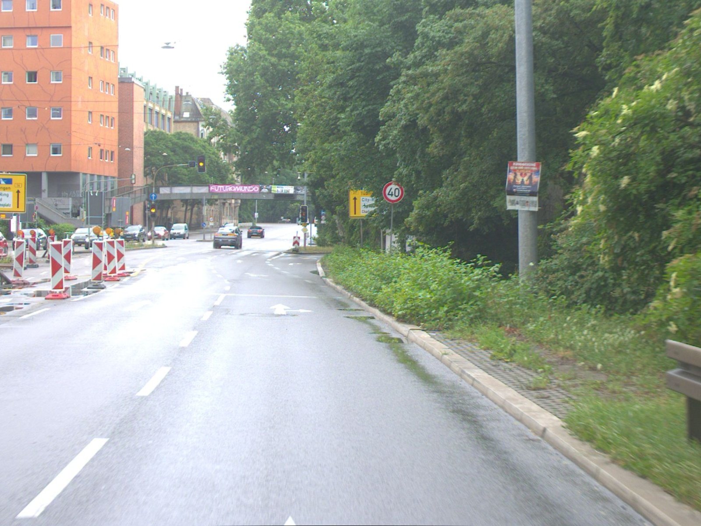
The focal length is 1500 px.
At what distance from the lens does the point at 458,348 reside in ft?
63.2

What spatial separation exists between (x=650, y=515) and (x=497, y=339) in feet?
36.7

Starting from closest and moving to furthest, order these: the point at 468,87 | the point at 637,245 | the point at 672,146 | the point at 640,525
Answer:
the point at 640,525 → the point at 672,146 → the point at 637,245 → the point at 468,87

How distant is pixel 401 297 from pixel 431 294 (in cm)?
354

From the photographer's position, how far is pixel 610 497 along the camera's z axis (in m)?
8.86

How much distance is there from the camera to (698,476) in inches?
325

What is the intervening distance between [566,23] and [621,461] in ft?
69.8

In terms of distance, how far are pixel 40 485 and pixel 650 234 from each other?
1171 centimetres

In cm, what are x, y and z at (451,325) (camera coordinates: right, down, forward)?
(151, 91, 2238)

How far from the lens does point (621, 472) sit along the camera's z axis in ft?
30.0

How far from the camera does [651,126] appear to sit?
1756 cm

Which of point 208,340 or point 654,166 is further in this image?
point 208,340

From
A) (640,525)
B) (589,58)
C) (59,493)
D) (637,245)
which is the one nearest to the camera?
(640,525)

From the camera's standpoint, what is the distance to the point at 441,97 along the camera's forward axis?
30.7 meters

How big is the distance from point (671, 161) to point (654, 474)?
9063mm

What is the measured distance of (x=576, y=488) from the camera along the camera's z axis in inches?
364

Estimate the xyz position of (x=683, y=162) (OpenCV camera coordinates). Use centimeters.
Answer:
(414, -124, 1873)

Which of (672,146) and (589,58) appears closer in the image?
(672,146)

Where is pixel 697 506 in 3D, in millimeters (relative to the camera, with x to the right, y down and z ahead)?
(1840, 1283, 7986)

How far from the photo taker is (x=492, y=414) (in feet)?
41.9

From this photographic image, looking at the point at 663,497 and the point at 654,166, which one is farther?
the point at 654,166

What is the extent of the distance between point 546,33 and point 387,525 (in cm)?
2306

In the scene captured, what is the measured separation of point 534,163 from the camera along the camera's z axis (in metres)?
25.8
